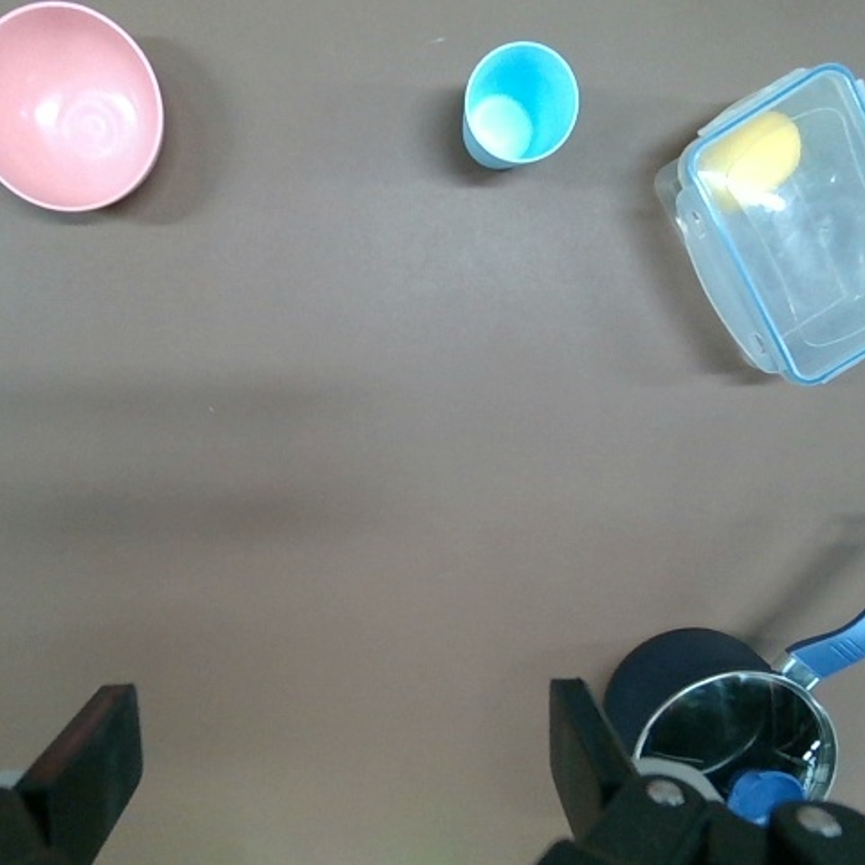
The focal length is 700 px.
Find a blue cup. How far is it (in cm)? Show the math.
Location: (523, 100)
Edge pixels: (521, 42), (521, 164)
Span in the image = 164 - 42 = 122 px
Actual span ≈ 8.8 cm
Distance from the camera = focal length · actual span / span in the image = 700 · 8.8 / 122 = 50.5 cm
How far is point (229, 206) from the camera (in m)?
0.544
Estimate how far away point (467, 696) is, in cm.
63.4
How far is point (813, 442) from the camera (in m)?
0.601
